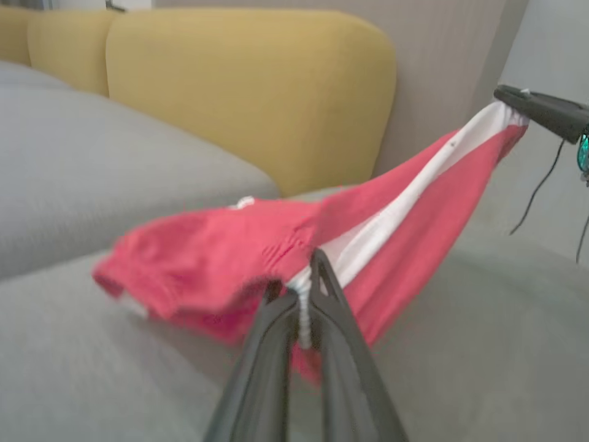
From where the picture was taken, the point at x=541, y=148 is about 30.5 inches away.
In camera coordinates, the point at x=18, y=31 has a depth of 70.7 inches.
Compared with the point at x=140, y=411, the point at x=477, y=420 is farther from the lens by 1.0 inches.
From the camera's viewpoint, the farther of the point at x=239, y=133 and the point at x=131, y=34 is the point at x=131, y=34.
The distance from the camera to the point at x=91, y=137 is 23.3 inches.
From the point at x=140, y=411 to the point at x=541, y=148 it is 39.7 inches.
